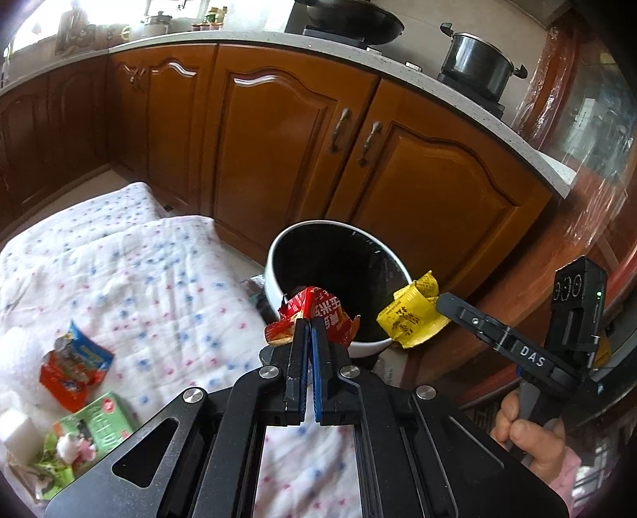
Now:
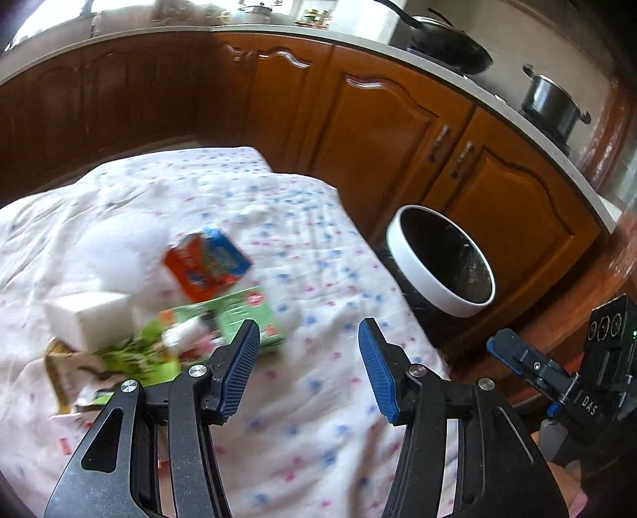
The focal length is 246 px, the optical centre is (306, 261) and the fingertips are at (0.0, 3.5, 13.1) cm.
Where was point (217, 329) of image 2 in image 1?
[90, 436]
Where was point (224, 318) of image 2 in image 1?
[92, 426]
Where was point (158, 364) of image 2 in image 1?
[62, 470]
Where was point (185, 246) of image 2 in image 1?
[48, 363]
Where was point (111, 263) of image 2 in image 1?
out of view
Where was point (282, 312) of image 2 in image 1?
[145, 404]
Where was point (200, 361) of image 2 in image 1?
[87, 463]
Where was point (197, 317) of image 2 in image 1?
[75, 427]
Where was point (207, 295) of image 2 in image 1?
[81, 398]
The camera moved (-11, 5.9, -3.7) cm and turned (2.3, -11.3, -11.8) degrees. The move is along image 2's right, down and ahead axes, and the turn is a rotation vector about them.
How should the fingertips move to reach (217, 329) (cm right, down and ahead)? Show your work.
Same point in image 1: (90, 436)
Lens distortion: too large to triangulate
Estimated depth ≈ 16.1 cm
Right of the camera ≈ -6.3 cm
Down from the camera ≈ 4.8 cm
From the fingertips = (right, down, depth) - fingertips = (-6.3, 4.8, 16.1) - (0.0, 3.5, 13.1) = (-6.3, 1.3, 3.0) cm
Between the fingers? no
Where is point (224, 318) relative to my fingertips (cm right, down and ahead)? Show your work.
Same point in image 1: (92, 426)
Lens distortion: too large to triangulate
Estimated depth ≈ 16.7 cm
Right of the camera ≈ -5.9 cm
Down from the camera ≈ 4.1 cm
From the fingertips = (right, down, depth) - fingertips = (-5.9, 4.1, 16.7) - (0.0, 3.5, 13.1) = (-5.9, 0.6, 3.6) cm
Between the fingers? no
